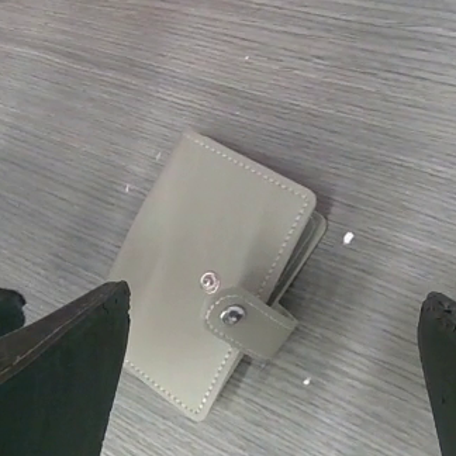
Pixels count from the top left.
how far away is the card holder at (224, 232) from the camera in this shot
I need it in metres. 0.224
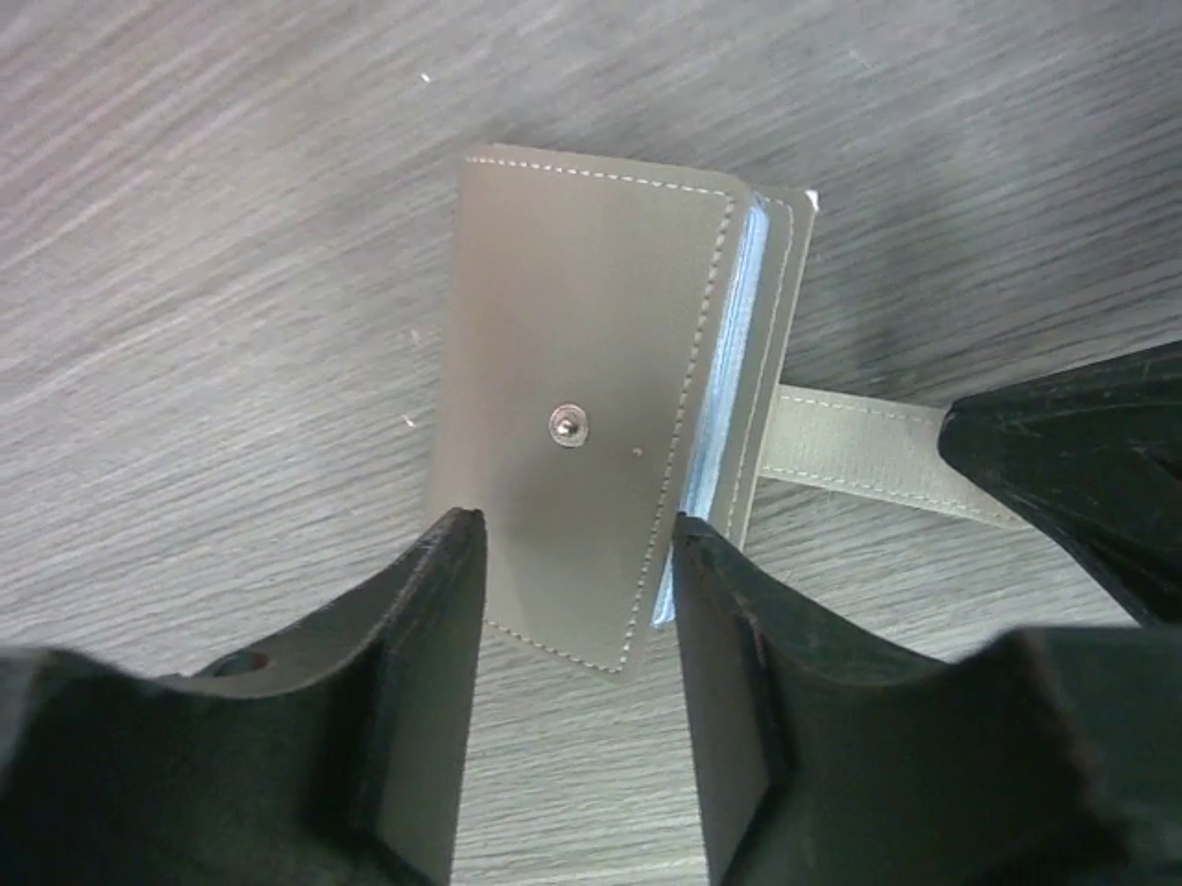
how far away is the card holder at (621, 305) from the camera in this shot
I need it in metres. 0.141
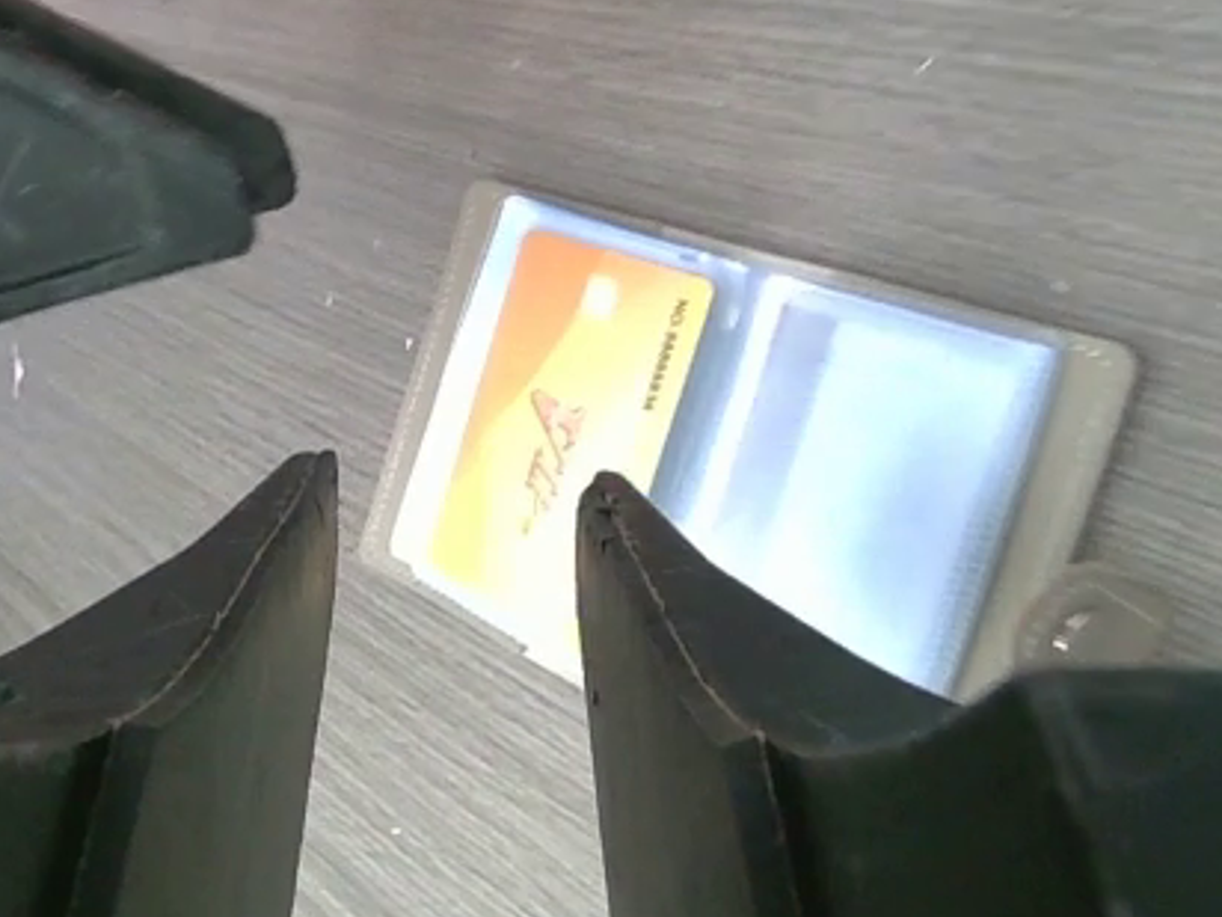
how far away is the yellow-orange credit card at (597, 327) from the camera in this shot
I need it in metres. 0.258
